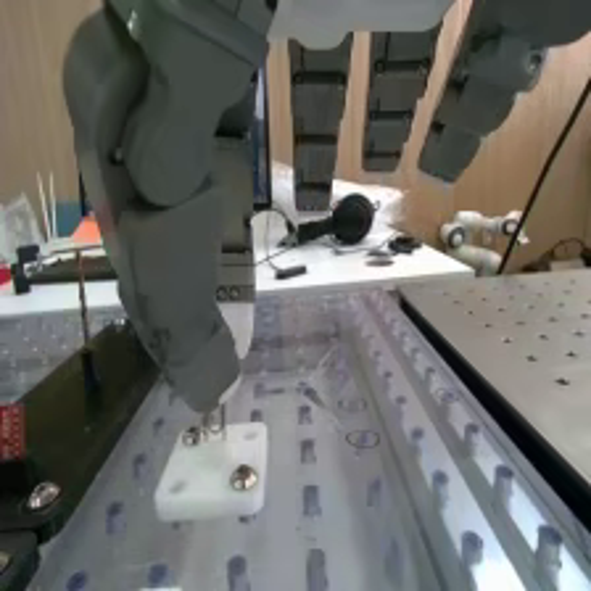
How do I get the small white block @ <199, 494> to the location of the dark strip @ <98, 423>? Answer in camera directions: left/right, up/down, forward/back. [millimetres] Positive means right and up and forward.
Answer:
(-60, +8, +41)
Is the width of the small white block @ <199, 494> shorter than 20 millimetres? Yes or no?
Answer:
no
